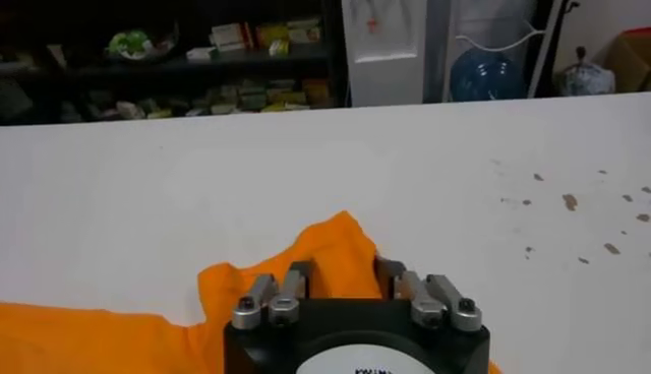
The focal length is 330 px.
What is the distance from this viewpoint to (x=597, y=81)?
1.295 m

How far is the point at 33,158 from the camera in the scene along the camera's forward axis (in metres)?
0.401

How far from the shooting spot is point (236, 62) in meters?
1.453

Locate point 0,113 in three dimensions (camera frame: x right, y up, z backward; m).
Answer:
(-2.104, 0.481, -2.121)

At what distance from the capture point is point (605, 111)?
12.40 inches

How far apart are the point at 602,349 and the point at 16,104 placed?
3.087 meters

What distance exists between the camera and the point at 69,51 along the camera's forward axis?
5.827 feet

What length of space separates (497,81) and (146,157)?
1.367 metres

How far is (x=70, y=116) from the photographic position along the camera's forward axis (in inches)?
79.15

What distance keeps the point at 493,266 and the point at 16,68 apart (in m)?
2.497

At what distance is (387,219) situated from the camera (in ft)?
0.846

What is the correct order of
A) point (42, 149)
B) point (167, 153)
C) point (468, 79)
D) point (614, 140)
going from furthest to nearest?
point (468, 79)
point (42, 149)
point (167, 153)
point (614, 140)

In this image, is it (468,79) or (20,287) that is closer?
(20,287)

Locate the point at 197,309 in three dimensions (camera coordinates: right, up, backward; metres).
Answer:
(-0.089, -0.082, -0.223)

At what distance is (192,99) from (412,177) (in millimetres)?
1866

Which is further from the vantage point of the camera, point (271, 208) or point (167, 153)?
point (167, 153)

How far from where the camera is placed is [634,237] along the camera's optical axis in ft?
0.712

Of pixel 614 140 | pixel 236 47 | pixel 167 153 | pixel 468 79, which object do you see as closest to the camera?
pixel 614 140

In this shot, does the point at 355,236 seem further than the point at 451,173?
No

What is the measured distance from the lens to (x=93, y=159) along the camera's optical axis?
382mm

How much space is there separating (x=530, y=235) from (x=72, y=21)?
2320 millimetres

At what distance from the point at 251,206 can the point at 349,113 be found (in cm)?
16.1

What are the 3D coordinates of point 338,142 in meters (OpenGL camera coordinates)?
(0.009, 0.046, -0.338)
